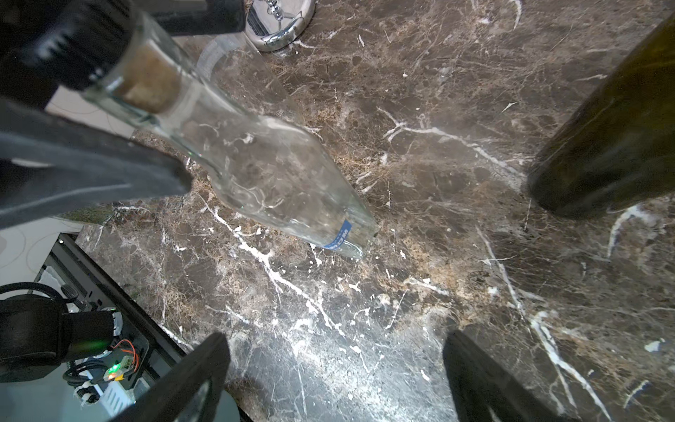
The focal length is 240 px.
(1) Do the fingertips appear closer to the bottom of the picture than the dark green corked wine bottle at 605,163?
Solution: Yes
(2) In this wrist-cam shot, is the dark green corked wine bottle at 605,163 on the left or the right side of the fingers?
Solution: Right
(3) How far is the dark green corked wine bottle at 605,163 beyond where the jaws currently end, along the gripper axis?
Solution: About 9.1 cm
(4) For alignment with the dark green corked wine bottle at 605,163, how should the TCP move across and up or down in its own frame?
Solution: Right 17.7 cm, then up 4.4 cm
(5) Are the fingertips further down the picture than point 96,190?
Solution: Yes
